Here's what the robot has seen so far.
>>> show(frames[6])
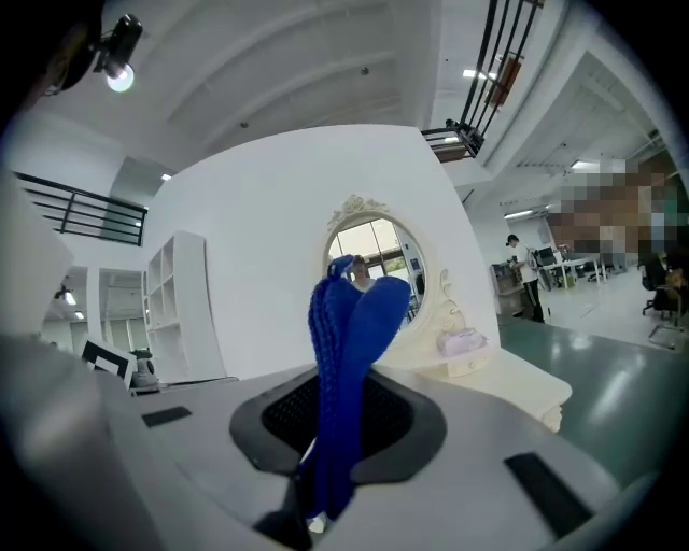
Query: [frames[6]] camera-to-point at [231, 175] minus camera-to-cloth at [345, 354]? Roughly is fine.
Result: 93 cm
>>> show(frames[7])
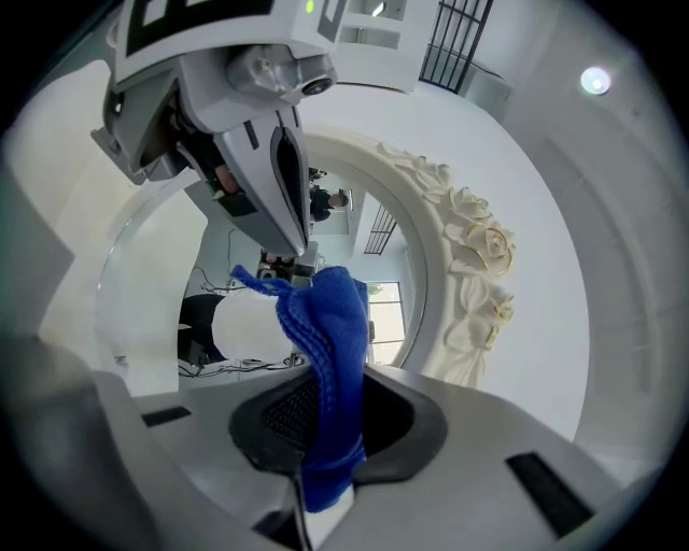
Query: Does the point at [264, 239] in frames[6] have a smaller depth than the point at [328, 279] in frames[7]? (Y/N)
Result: N
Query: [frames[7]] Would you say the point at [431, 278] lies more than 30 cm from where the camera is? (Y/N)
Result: N
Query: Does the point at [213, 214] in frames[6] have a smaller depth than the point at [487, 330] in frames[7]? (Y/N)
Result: N
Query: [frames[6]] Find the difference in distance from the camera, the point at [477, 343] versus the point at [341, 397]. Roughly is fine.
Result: 39 cm
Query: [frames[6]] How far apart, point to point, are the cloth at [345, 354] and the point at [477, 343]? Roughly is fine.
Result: 64 cm
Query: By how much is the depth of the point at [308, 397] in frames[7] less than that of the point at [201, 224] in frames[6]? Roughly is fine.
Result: 97 cm
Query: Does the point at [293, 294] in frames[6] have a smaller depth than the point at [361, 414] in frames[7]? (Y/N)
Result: N
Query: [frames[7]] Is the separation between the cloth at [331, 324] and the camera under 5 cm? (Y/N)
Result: N
